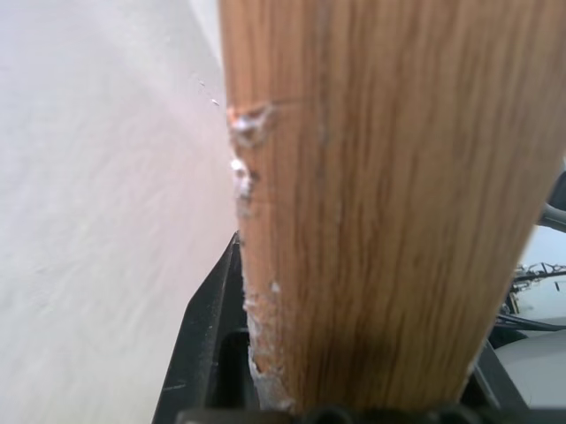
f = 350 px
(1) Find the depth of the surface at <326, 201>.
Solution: Approximately 4.9 cm.
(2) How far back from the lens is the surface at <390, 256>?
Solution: Looks like 5.1 cm.
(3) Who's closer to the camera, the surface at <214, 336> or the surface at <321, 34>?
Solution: That would be the surface at <321, 34>.
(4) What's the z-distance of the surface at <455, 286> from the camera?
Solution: The depth is 5.3 cm.
